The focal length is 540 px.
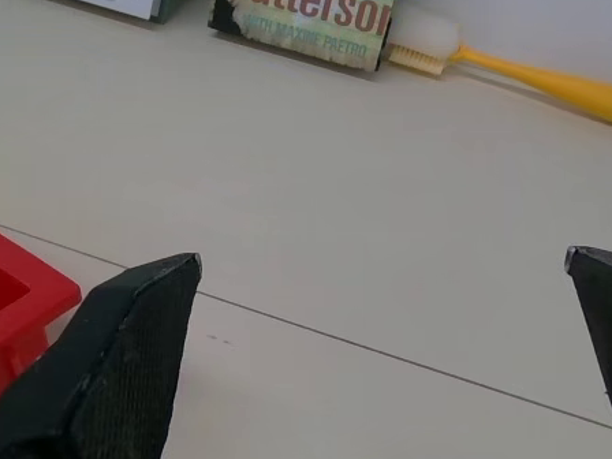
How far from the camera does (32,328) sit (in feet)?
0.546

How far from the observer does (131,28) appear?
0.523 m

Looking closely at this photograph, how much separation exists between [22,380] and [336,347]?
0.213 metres

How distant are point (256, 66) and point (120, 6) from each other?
0.147 m

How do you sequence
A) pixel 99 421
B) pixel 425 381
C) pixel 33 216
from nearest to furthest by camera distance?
pixel 99 421 → pixel 425 381 → pixel 33 216

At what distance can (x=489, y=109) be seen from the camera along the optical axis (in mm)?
516

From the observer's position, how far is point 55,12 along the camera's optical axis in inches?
20.62

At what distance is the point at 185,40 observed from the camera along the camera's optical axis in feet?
1.707

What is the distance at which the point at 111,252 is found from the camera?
0.964ft

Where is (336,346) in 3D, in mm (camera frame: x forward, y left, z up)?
(267, -15, -58)

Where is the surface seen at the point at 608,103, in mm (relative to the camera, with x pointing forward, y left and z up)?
(527, -307, 128)

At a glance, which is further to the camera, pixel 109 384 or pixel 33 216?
pixel 33 216

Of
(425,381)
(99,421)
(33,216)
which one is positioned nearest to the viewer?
(99,421)

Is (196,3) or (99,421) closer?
(99,421)

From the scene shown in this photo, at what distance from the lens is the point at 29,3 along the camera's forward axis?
20.88 inches

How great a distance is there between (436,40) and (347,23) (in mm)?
107

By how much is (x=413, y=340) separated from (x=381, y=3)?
13.92 inches

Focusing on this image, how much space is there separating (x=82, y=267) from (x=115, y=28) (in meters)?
0.324

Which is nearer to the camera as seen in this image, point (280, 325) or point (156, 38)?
point (280, 325)

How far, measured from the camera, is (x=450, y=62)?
0.581 meters

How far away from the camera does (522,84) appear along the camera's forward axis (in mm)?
572

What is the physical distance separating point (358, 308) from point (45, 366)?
234 millimetres

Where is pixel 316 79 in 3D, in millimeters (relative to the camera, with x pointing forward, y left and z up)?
(502, -10, 140)
